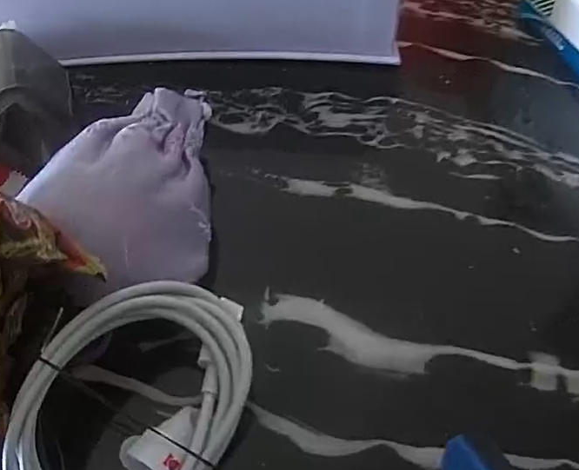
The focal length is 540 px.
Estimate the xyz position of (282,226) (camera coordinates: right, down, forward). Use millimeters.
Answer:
(-2, -3, 179)

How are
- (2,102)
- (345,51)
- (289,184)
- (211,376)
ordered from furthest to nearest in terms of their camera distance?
1. (345,51)
2. (289,184)
3. (2,102)
4. (211,376)

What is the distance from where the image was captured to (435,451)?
0.135m

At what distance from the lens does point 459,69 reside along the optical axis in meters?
0.234

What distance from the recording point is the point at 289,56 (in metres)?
0.229

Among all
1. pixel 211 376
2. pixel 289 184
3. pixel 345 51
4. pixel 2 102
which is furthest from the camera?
pixel 345 51

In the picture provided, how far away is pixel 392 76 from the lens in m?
0.229

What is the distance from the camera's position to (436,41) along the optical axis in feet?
0.813

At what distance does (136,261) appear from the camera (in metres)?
0.144

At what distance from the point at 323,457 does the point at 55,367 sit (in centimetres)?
7.4

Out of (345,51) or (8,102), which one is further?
(345,51)

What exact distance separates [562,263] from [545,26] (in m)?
0.152

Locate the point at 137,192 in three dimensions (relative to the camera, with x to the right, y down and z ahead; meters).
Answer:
(-0.042, -0.012, 0.146)

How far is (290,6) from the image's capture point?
0.689ft

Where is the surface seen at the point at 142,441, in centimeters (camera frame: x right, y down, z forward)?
(-3.7, 5.2, 12.4)

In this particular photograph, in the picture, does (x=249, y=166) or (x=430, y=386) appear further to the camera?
(x=249, y=166)

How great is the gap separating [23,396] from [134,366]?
0.128ft

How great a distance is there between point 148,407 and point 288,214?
0.260 feet

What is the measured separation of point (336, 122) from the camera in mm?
209

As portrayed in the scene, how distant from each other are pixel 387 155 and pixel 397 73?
5.3 cm

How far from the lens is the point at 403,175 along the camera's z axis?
193 mm

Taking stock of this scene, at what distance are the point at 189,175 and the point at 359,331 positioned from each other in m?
0.069

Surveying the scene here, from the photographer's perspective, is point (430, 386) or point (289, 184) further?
point (289, 184)
